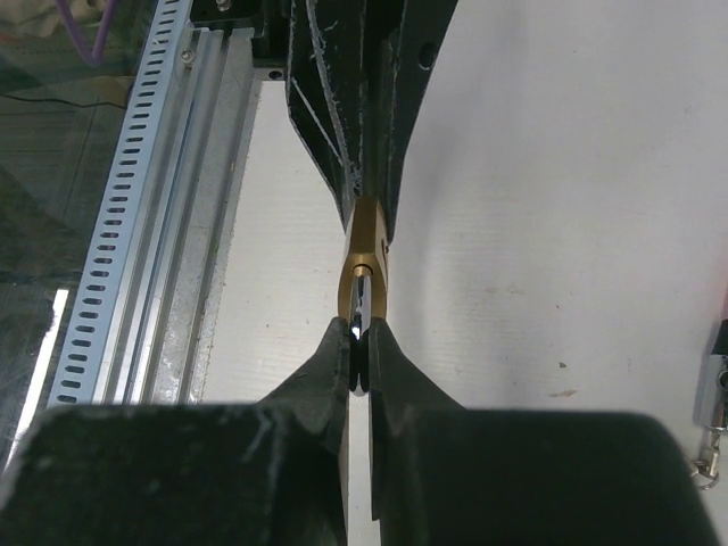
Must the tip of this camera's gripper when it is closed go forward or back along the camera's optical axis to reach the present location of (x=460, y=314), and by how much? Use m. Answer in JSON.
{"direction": "forward", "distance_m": 0.132}

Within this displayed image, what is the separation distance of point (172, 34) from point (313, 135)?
0.953 feet

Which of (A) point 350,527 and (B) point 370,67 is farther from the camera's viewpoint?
(A) point 350,527

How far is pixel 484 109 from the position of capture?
0.312 meters

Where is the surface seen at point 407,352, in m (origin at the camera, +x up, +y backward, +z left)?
(-0.048, -0.282, -0.027)

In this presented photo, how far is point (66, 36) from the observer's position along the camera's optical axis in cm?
70.8

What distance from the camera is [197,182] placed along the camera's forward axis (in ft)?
1.174

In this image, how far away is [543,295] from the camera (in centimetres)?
27.3

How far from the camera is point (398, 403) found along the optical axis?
79 millimetres

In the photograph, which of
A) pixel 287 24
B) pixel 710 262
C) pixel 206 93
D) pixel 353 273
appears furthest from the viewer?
pixel 206 93

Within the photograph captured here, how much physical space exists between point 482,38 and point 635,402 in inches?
10.58

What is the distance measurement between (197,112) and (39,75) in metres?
0.553

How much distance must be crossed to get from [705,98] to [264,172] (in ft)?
0.994

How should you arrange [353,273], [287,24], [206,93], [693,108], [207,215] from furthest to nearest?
[206,93], [207,215], [693,108], [287,24], [353,273]

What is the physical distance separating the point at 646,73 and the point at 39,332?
0.490m

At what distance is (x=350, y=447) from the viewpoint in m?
0.276

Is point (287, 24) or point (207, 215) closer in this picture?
point (287, 24)

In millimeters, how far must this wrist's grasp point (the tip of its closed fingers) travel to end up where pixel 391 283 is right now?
148

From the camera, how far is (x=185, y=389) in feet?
1.023

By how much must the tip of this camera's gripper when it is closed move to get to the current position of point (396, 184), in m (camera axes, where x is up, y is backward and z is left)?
(0.055, -0.033, -0.014)

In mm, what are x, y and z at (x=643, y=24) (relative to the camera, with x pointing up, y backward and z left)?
(174, -303, -192)

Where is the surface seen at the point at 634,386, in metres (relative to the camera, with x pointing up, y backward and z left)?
(-0.063, -0.250, -0.153)

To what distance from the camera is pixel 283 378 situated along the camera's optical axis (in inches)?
11.63

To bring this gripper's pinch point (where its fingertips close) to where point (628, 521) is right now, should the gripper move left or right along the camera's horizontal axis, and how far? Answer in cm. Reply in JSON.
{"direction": "right", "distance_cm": 1.9}

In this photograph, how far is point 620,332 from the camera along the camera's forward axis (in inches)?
10.18

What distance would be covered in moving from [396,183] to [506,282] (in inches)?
5.17

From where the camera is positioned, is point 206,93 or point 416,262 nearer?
point 416,262
